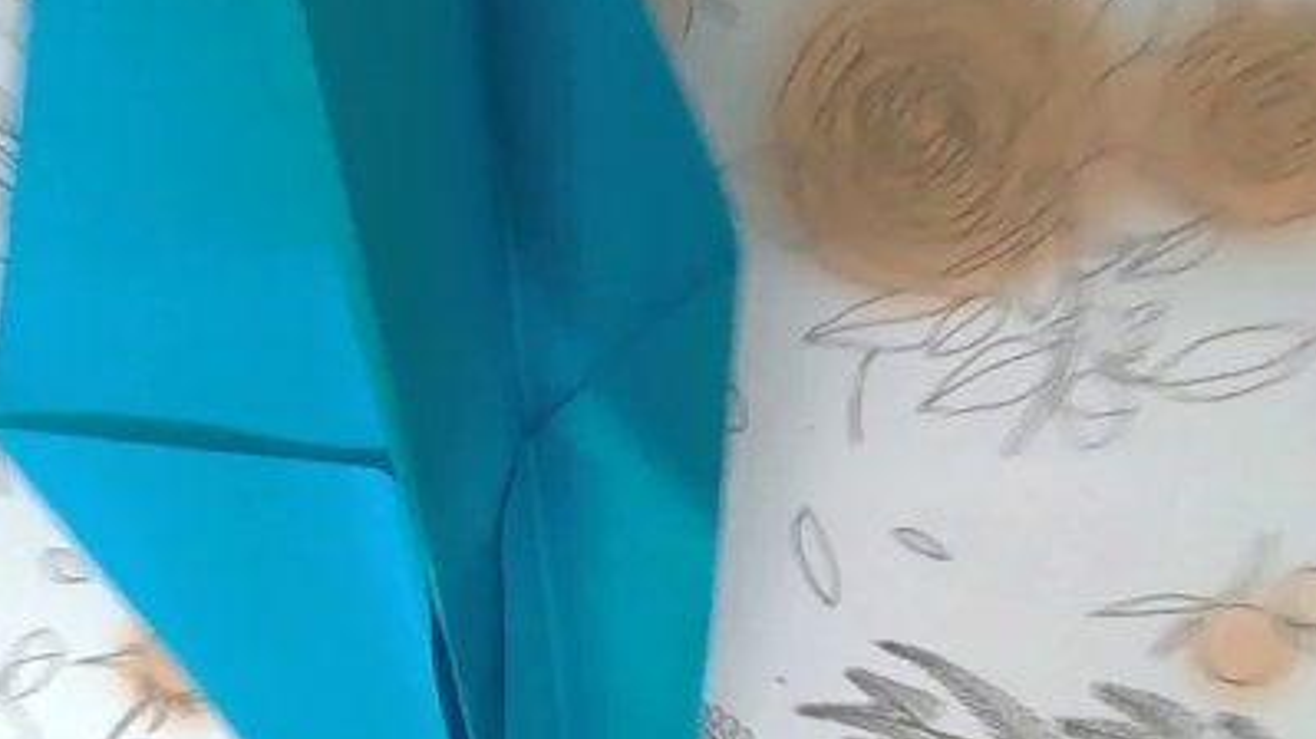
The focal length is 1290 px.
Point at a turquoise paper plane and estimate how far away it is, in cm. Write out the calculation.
Location: (255, 176)
Opposite edges: (0, 319), (727, 376)
Size in pixels = √((727 - 0)² + (376 - 319)²) = 729 px
True size ≈ 9.6 cm
Depth = focal length × true size / size in pixels = 1290 × 9.6 / 729 = 17.0 cm
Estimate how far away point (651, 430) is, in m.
0.15
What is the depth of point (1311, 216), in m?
0.16
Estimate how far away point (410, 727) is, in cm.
16.1
